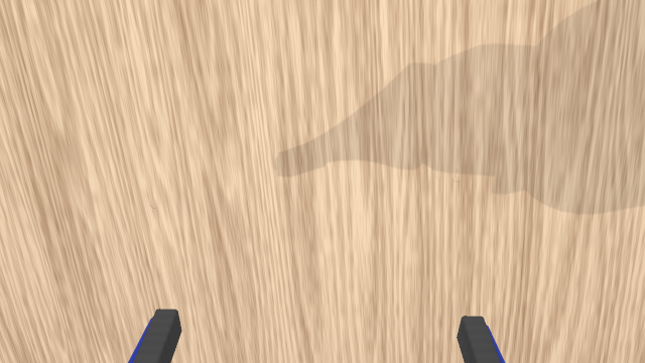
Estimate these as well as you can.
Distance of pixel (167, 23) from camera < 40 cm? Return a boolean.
true
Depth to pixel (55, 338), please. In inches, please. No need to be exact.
About 9 in.
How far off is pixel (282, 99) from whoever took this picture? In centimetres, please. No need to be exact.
Close to 17 cm.
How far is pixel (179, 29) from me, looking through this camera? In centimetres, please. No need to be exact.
Maybe 17 cm.
